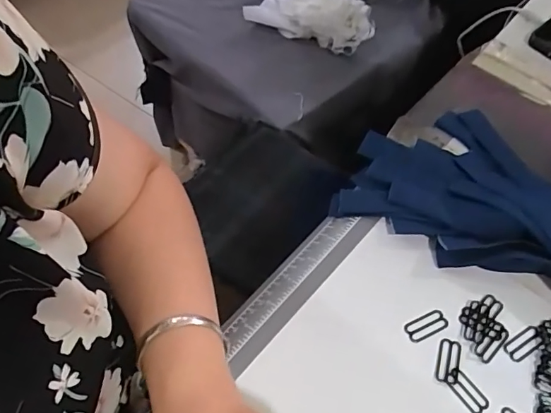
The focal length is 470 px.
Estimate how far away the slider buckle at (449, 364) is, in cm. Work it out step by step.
Edges: (451, 340), (445, 384)
Actual size: about 3.2 cm
Size in the image = sqrt((451 - 445)^2 + (384 - 340)^2) = 44 px
Distance from the camera = focal length * actual size / size in the image = 470 * 3.2 / 44 = 34.2 cm
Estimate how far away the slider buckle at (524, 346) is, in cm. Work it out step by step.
Edges: (507, 355), (538, 332)
Actual size: about 2.9 cm
Size in the image = sqrt((538 - 507)^2 + (355 - 332)^2) = 39 px
Distance from the camera = focal length * actual size / size in the image = 470 * 2.9 / 39 = 34.9 cm
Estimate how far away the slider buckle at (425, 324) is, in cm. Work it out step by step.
Edges: (406, 335), (445, 317)
Actual size: about 3.2 cm
Size in the image = sqrt((445 - 406)^2 + (335 - 317)^2) = 43 px
Distance from the camera = focal length * actual size / size in the image = 470 * 3.2 / 43 = 35.0 cm
